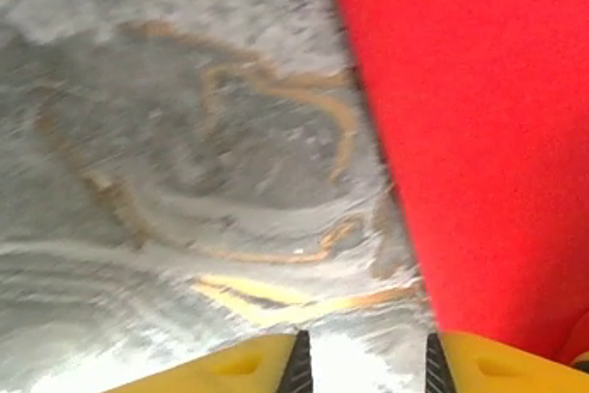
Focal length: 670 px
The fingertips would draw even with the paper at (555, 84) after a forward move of 2 inches.
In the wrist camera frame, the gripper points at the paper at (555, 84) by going up.
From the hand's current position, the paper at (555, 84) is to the right.
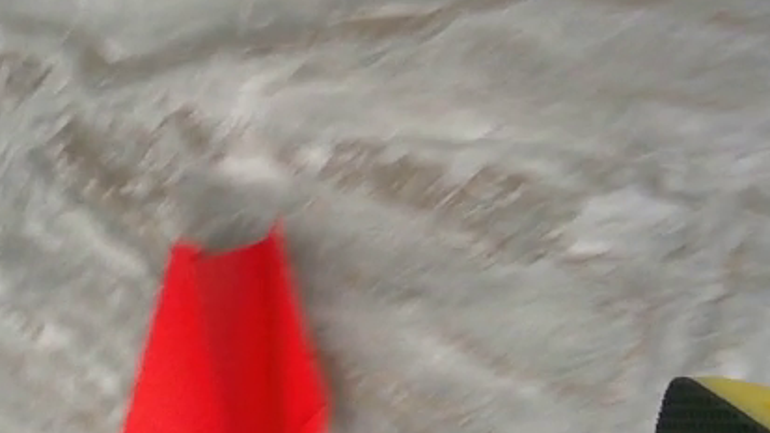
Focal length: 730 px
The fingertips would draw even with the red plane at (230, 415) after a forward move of 6 inches.
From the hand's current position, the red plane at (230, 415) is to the left.
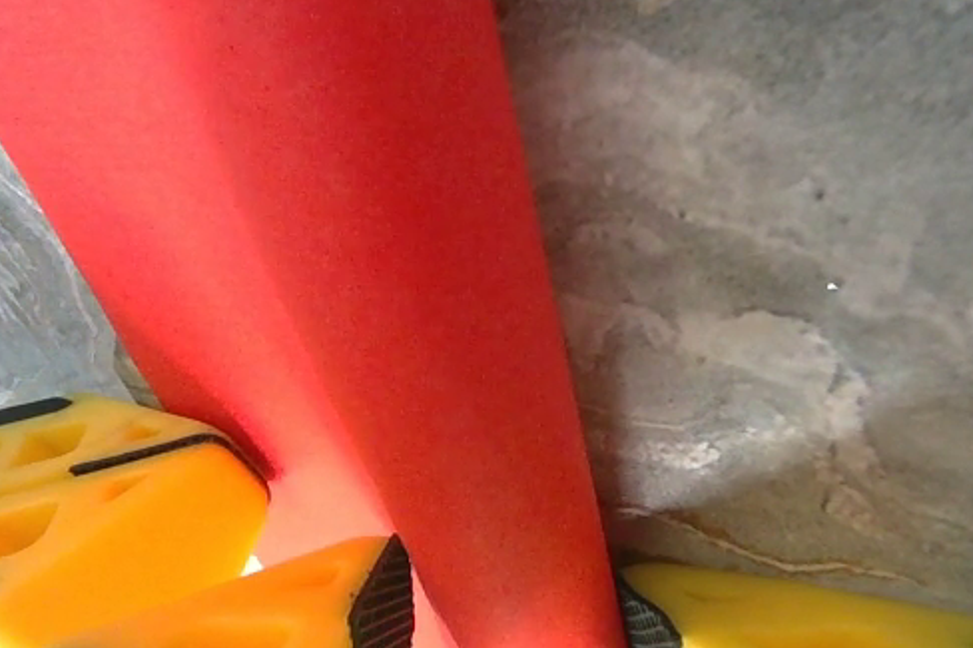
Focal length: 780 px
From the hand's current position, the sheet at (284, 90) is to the left.
